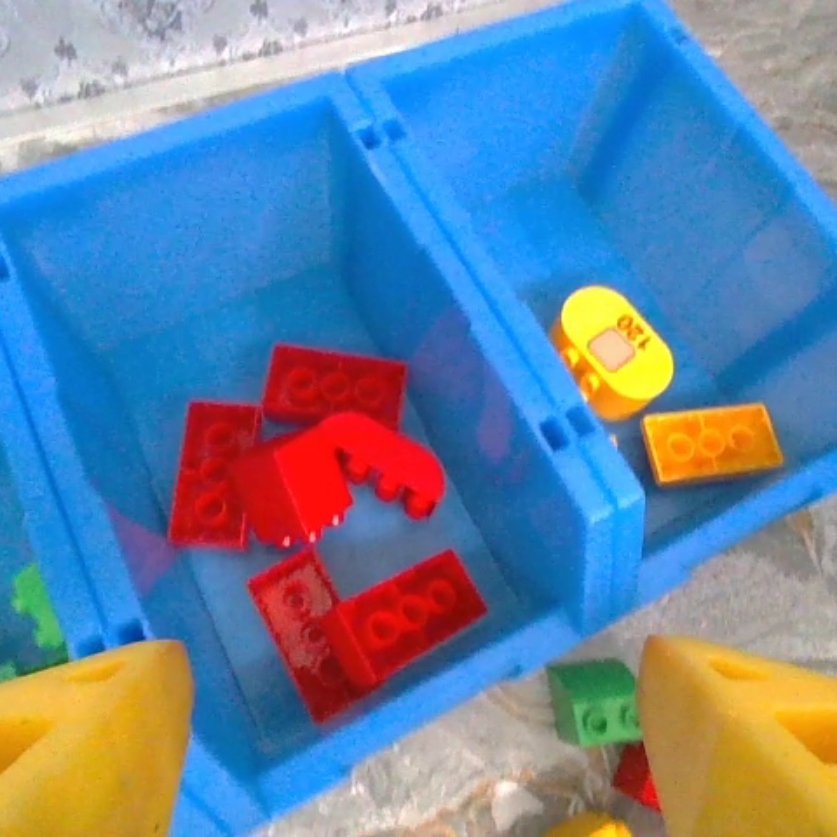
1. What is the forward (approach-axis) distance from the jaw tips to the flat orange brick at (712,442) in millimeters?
About 225 mm along the axis.
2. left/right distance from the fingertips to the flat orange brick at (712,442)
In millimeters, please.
145 mm to the right.
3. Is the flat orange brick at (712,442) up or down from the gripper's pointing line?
Move down.
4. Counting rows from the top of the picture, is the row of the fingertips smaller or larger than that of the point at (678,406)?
The row number is larger for the fingertips.
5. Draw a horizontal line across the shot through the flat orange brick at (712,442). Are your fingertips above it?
No.
